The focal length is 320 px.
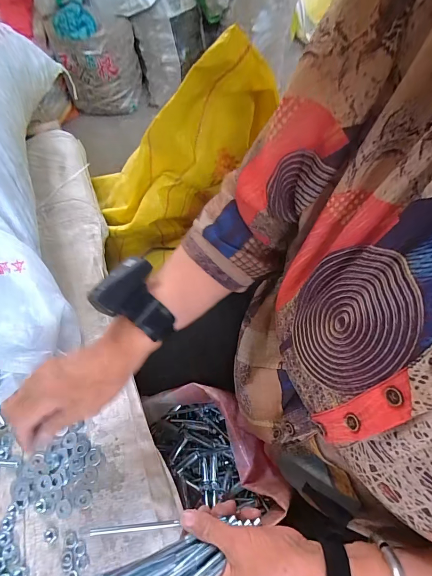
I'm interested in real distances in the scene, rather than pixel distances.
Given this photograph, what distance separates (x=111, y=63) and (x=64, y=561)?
1.409m

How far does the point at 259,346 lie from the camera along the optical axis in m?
0.414

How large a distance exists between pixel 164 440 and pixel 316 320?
1.233 ft

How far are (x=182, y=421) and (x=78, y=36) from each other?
1.203 meters

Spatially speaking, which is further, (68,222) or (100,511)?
(68,222)

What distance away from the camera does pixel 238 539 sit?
0.866ft

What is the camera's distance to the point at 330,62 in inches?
7.95

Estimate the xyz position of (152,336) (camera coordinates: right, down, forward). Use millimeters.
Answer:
(-66, 51, 330)

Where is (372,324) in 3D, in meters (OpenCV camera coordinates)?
(0.107, 0.026, 0.227)

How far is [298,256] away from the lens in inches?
11.12

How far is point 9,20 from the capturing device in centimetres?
100.9

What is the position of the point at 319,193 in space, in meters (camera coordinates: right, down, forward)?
(0.077, -0.069, 0.256)

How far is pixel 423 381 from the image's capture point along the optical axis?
201 mm

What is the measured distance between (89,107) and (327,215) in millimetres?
1362

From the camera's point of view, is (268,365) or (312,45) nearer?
(312,45)

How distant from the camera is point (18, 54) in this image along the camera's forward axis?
1.834 feet

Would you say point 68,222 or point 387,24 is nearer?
point 387,24

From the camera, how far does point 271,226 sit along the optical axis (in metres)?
0.325

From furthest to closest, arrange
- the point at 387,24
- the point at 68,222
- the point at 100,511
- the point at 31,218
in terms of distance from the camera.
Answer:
the point at 68,222 → the point at 31,218 → the point at 100,511 → the point at 387,24

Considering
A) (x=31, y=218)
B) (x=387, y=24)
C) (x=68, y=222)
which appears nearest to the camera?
(x=387, y=24)

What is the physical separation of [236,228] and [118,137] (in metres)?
1.400

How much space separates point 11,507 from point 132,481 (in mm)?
136

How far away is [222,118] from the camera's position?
0.455 meters
